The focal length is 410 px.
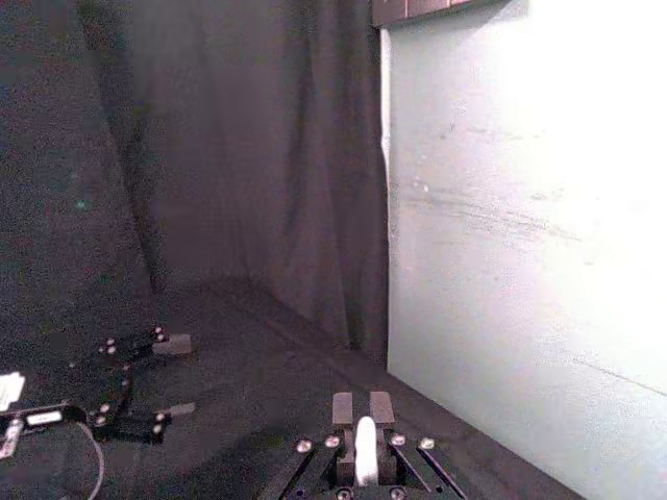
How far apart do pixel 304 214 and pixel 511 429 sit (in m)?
0.565

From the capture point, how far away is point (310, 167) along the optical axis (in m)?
0.798

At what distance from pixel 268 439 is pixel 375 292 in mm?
487

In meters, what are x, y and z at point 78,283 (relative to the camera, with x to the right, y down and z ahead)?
(-0.434, 0.057, 0.694)

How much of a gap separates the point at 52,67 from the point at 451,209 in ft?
2.185

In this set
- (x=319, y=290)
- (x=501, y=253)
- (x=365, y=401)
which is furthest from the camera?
(x=319, y=290)

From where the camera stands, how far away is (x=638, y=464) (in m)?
0.597

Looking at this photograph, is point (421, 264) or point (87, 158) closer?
point (87, 158)

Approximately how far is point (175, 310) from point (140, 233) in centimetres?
15.2

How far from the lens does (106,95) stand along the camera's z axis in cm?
63.6

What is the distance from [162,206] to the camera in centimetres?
73.2

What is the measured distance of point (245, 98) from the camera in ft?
2.376

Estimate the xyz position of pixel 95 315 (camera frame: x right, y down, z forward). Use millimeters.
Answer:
(-413, 112, 708)

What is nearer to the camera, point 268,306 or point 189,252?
point 268,306

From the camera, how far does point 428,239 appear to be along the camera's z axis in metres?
0.795

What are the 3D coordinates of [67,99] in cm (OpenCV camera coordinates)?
(-39.8, -22.7, 60.9)

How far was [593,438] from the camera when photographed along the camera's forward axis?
63.8 cm

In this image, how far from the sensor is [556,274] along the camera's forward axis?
0.620 metres

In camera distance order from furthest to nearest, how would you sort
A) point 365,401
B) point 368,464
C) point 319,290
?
point 319,290 → point 365,401 → point 368,464

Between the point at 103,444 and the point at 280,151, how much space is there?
54.1 cm

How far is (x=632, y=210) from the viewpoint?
52.3 cm

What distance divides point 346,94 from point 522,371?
0.587 m

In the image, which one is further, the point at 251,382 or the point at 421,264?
the point at 421,264
